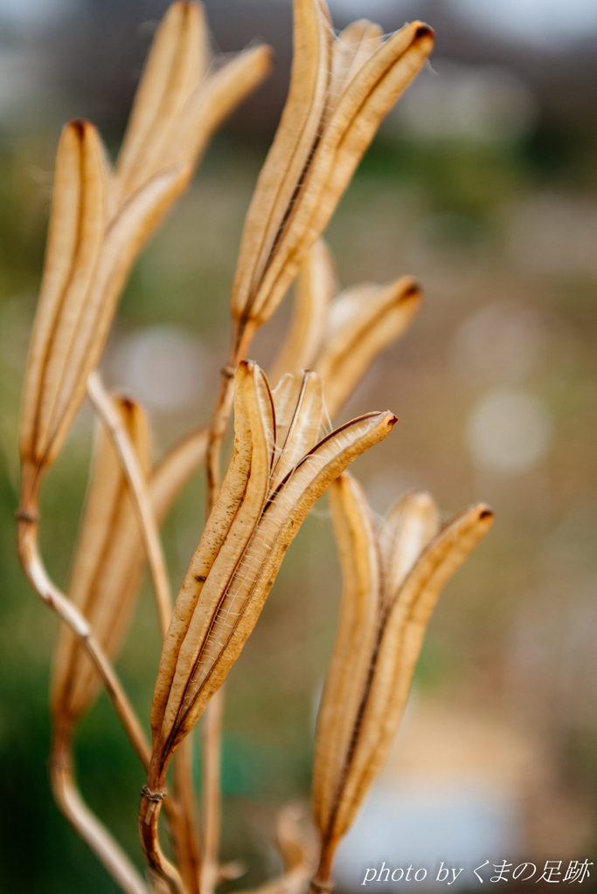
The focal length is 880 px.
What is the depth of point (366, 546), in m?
0.151
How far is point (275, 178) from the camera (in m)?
0.142
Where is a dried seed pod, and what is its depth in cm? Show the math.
Position in the image: (246, 541)
Edge pixels: (156, 780), (313, 376)
Size in the image = sqrt((313 - 156)^2 + (780 - 376)^2) = 433 px
Actual size: about 6.2 cm
Distance = focal length * actual size / size in the image = 880 * 6.2 / 433 = 12.6 cm
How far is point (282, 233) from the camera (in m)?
0.143
